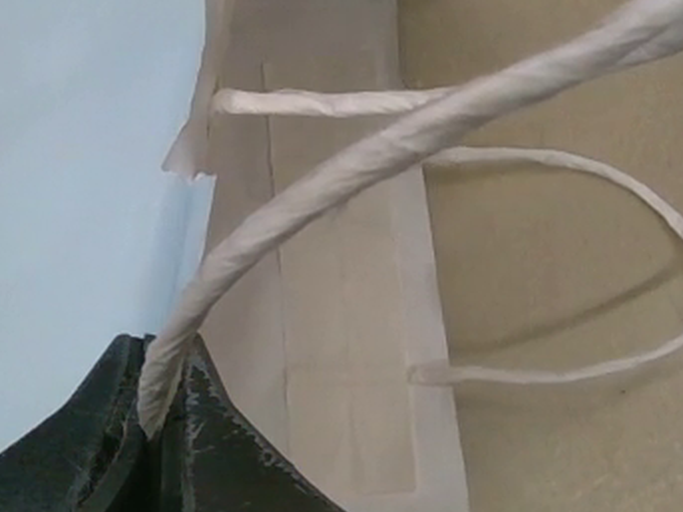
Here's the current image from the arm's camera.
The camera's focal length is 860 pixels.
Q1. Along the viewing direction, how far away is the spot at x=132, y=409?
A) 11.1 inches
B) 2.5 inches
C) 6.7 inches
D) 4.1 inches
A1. D

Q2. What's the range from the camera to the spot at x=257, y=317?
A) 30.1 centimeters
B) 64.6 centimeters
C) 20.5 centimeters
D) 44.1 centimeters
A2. A

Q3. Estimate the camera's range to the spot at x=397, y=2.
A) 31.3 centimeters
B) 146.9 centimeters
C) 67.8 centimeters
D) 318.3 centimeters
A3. A

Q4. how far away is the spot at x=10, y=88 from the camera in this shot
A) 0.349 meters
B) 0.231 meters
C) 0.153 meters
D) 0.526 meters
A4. B

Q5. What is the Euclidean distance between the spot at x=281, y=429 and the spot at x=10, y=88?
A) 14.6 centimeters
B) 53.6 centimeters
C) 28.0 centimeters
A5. A

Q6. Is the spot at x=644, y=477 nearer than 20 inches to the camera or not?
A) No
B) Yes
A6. B

